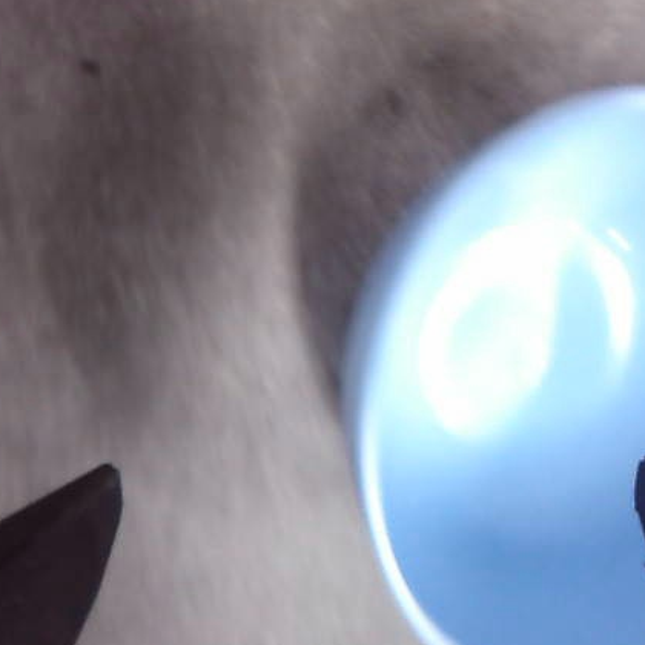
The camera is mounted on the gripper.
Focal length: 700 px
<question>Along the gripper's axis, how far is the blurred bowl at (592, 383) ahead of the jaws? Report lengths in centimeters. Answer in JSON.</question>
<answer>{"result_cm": 9.2}</answer>
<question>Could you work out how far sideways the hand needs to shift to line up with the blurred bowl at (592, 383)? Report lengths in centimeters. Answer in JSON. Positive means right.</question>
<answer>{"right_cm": 6.5}</answer>
